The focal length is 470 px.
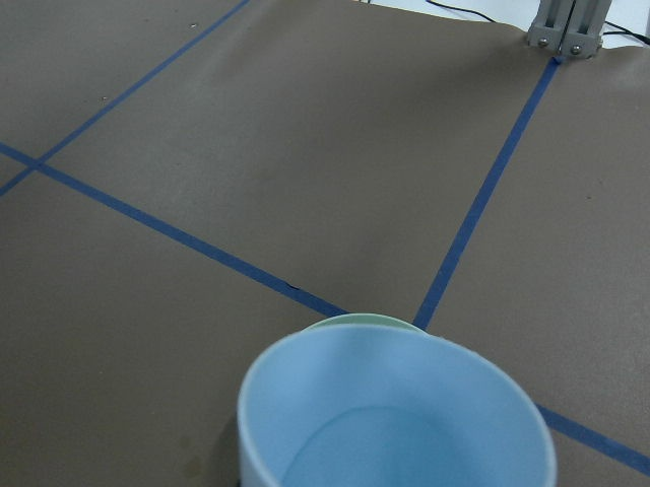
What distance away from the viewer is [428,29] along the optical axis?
535 mm

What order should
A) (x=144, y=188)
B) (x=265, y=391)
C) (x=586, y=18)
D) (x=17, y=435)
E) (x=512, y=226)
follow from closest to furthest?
(x=265, y=391) → (x=17, y=435) → (x=512, y=226) → (x=144, y=188) → (x=586, y=18)

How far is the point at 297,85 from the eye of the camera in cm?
49.8

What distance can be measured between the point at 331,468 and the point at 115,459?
0.577ft

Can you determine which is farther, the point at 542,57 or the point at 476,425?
the point at 542,57

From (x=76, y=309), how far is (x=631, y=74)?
54.0cm

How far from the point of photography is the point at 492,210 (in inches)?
14.58

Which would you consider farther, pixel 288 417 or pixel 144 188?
pixel 144 188

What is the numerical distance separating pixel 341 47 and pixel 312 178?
0.21 meters

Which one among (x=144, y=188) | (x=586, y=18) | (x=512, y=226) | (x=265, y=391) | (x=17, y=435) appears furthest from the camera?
(x=586, y=18)

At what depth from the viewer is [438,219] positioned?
371mm

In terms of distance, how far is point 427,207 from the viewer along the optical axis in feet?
1.25

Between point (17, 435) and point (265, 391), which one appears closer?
point (265, 391)

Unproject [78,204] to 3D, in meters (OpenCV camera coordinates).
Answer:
(-0.223, -0.034, 0.423)

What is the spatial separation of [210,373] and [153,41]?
0.46m

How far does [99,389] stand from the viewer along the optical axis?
314 mm

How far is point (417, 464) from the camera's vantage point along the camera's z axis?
17.5 cm

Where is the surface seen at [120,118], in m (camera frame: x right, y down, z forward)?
(-0.216, -0.131, 0.495)

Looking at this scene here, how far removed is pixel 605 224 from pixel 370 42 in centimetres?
32.2

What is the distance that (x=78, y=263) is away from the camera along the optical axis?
382 millimetres

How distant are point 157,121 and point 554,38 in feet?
1.36

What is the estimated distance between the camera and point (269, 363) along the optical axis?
0.549 ft

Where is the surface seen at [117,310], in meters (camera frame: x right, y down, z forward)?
(-0.155, 0.052, 0.350)
